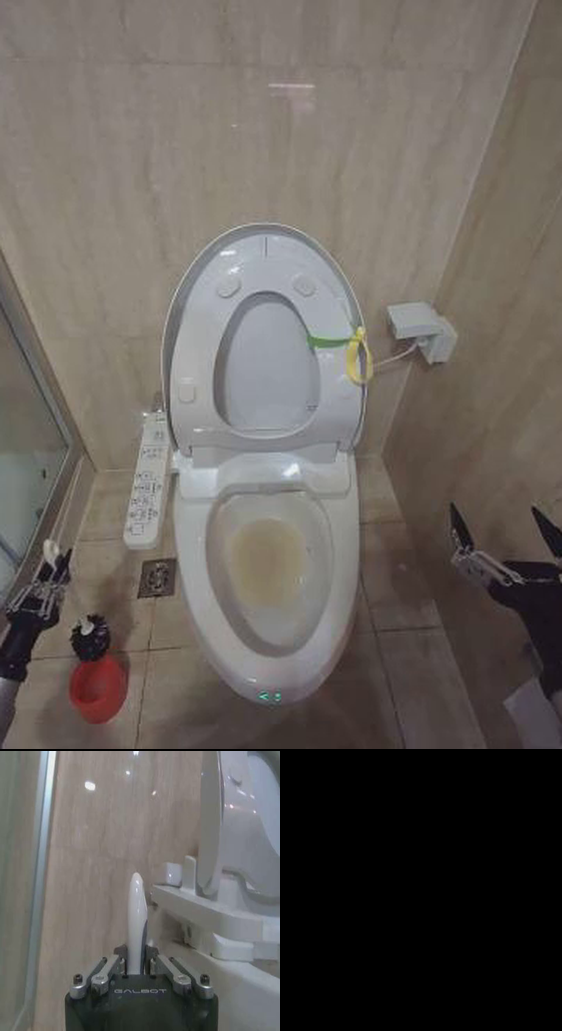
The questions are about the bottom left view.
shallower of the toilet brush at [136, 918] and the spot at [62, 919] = The toilet brush at [136, 918]
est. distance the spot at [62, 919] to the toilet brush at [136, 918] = 53.9 centimetres
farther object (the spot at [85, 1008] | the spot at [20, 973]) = The spot at [20, 973]
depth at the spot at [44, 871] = 62.3 centimetres
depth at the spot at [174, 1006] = 11.1 centimetres
